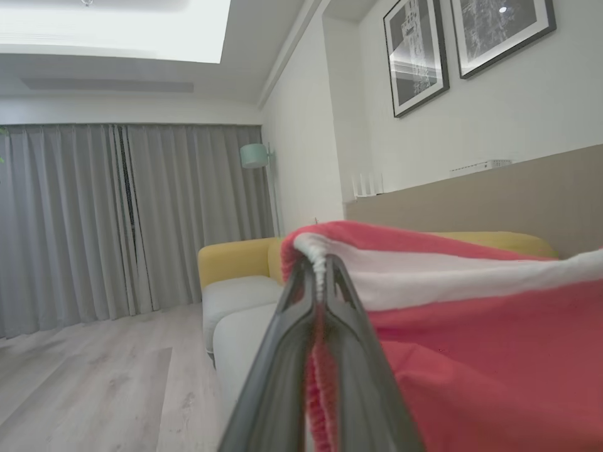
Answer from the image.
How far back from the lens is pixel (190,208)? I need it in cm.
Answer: 356.0 cm
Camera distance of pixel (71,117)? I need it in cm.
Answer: 317.0 cm
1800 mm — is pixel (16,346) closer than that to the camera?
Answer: no
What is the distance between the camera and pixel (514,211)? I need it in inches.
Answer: 37.6 in
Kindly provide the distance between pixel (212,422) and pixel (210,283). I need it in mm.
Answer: 1648 mm
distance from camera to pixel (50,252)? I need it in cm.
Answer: 307.2 cm
